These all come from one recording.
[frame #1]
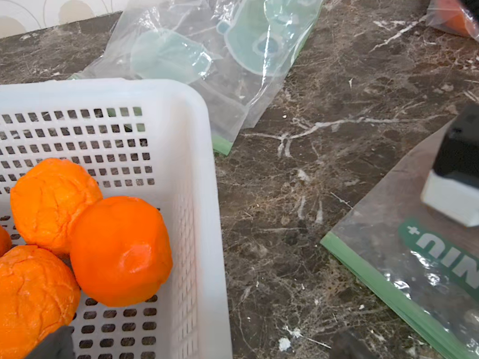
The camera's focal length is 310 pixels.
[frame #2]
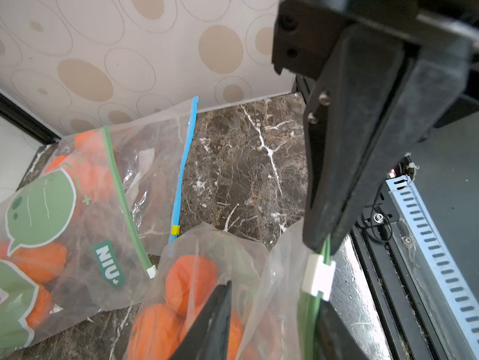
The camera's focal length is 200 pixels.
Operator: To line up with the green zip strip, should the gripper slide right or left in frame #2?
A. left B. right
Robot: A
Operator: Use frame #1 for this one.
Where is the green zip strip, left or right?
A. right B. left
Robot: A
